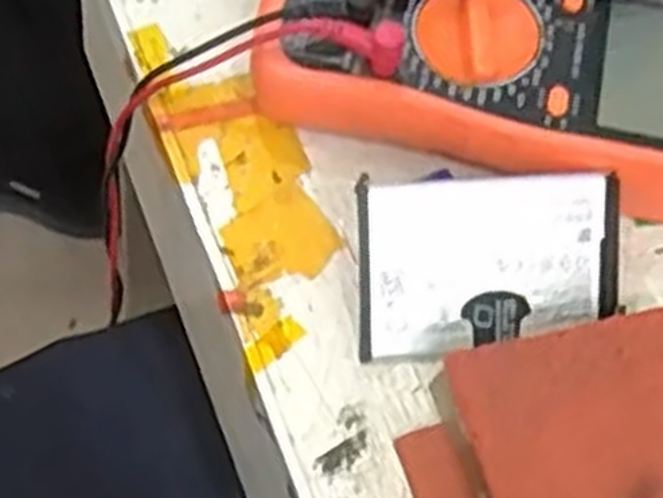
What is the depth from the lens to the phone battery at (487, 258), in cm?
37.5
